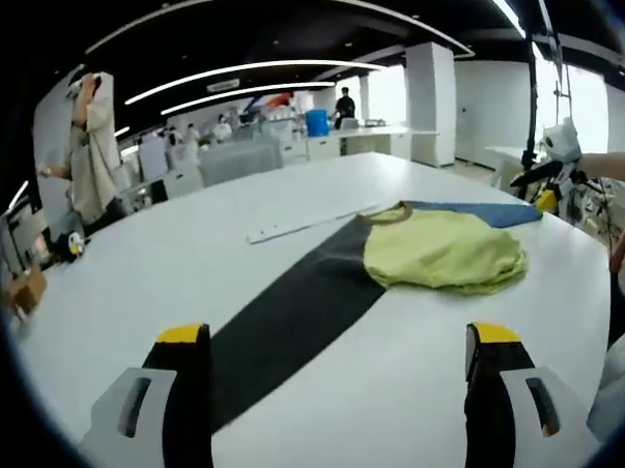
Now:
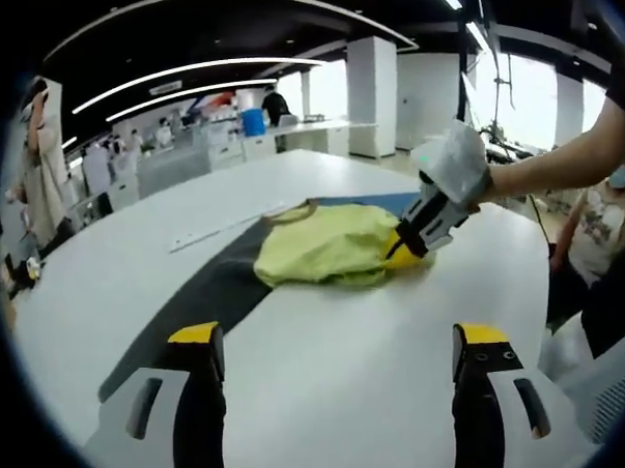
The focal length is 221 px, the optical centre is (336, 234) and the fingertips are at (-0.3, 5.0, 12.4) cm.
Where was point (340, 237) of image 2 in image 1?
[456, 244]
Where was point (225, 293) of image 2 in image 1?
[334, 290]
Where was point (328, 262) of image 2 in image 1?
[447, 268]
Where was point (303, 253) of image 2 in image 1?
[419, 256]
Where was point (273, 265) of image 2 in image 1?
[387, 266]
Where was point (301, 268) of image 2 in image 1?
[418, 272]
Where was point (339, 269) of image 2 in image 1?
[461, 277]
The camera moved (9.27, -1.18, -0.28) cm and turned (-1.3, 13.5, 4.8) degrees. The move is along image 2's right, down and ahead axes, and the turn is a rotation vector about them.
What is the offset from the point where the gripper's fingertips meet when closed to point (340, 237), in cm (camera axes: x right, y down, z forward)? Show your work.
In image 1: (456, 244)
Lens distortion: too large to triangulate
Depth by eye ≈ 31.2 cm
Right of the camera = (x - centre x) * depth / focal length = (340 - 336) * 31.2 / 221 = 0.6 cm
Down from the camera = (y - centre y) * depth / focal length = (237 - 234) * 31.2 / 221 = 0.4 cm
From the fingertips = (right, down, depth) - fingertips = (0.6, 0.4, 31.2) - (-0.3, 5.0, 12.4) = (0.9, -4.6, 18.8) cm
Would the fingertips close on that exact spot? no
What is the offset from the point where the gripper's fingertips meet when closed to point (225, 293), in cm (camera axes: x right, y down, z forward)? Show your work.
In image 1: (334, 290)
Lens distortion: too large to triangulate
Depth by eye ≈ 27.4 cm
Right of the camera ≈ -15.6 cm
Down from the camera ≈ 8.3 cm
From the fingertips = (right, down, depth) - fingertips = (-15.6, 8.3, 27.4) - (-0.3, 5.0, 12.4) = (-15.3, 3.3, 15.0) cm
Would the fingertips close on that exact spot? no
